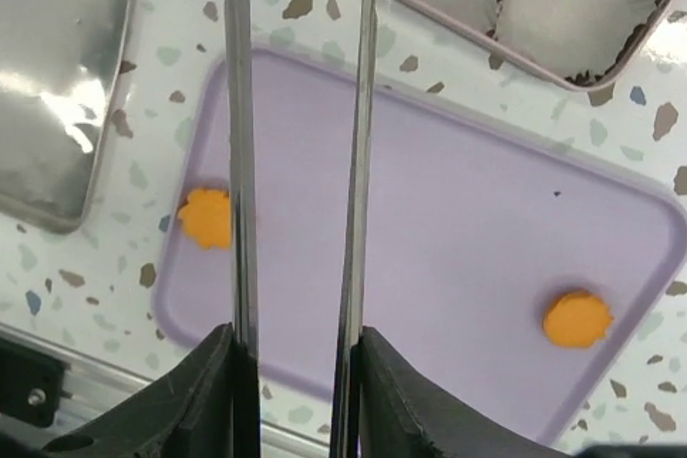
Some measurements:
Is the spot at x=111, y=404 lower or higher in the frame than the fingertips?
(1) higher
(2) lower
2

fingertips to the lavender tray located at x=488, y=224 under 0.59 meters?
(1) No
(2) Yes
2

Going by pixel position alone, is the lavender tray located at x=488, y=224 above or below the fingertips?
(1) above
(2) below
1

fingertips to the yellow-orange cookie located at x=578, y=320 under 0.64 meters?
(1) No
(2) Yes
2

